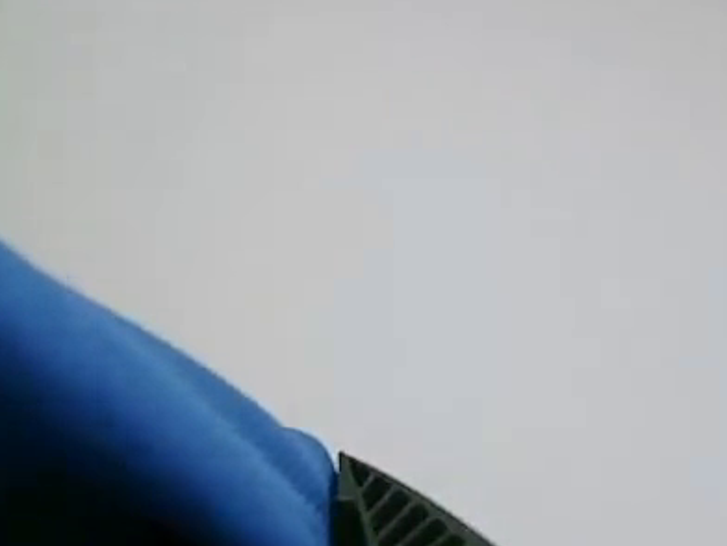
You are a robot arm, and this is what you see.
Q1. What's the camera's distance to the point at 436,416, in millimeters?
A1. 454

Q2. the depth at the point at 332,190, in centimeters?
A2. 52.5

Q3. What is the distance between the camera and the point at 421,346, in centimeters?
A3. 47.8

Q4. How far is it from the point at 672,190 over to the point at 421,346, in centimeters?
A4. 17.9

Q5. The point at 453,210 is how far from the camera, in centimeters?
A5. 50.2

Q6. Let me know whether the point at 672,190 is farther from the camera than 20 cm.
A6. yes

